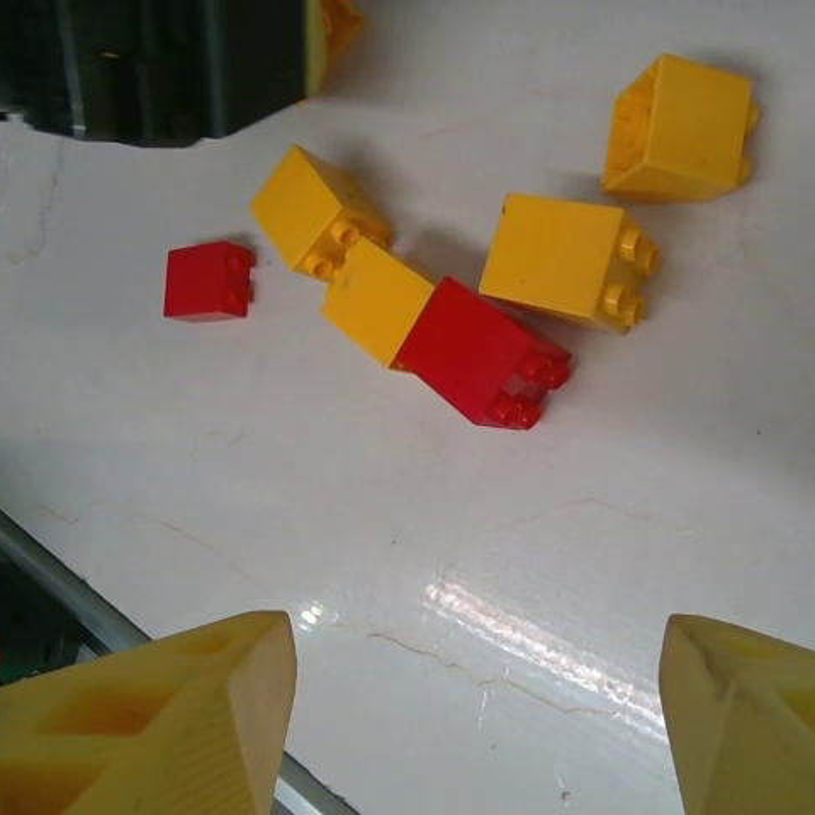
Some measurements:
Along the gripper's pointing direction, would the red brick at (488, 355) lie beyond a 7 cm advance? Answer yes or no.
Yes.
